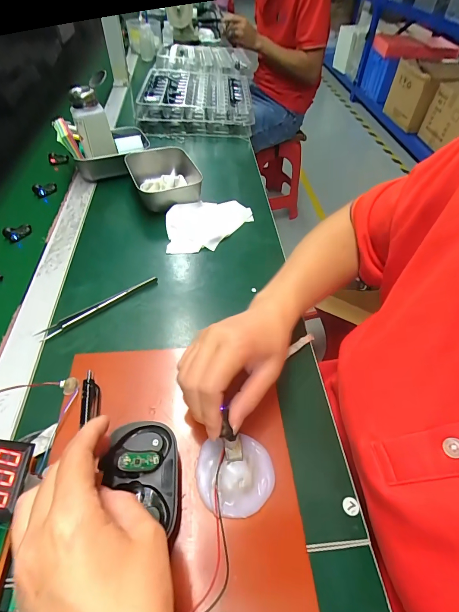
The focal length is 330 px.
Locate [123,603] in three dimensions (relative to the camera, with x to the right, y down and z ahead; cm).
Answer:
(-4.7, 13.1, 14.4)

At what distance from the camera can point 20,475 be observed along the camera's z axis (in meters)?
0.226

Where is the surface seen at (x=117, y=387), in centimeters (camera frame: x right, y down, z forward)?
(-10.8, 7.8, 31.2)

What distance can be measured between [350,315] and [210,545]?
0.621m

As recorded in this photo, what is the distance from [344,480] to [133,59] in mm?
1060

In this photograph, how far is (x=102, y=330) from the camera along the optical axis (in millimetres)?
362

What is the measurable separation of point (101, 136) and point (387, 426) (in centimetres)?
53.4

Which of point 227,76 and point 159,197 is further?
point 227,76

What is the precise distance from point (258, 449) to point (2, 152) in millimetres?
1083

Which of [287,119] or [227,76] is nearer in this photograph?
[227,76]

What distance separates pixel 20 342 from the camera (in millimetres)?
352

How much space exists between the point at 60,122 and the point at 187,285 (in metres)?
0.339

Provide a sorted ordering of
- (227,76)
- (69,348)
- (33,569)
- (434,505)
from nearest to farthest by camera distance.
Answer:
1. (33,569)
2. (434,505)
3. (69,348)
4. (227,76)

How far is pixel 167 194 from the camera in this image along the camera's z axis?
47.2cm

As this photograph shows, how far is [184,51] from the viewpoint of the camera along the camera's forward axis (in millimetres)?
761

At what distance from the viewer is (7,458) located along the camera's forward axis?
228mm

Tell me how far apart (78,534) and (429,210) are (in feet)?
1.056

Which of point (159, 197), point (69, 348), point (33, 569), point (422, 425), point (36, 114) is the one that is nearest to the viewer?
point (33, 569)

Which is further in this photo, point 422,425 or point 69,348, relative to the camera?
point 69,348

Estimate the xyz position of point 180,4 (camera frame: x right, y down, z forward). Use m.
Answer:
(-0.111, -0.683, 0.739)

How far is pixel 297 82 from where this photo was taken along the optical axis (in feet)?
3.722

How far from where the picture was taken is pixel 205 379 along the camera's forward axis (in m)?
0.244

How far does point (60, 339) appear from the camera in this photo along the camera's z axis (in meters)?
0.355
